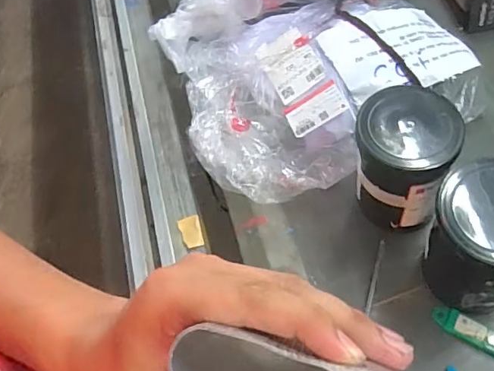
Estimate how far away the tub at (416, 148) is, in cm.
56.6
